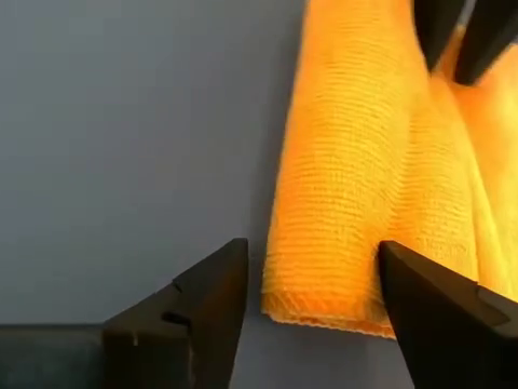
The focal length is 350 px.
> Should the end effector go left or right so it's aligned with the towel at (363, 195)?
right
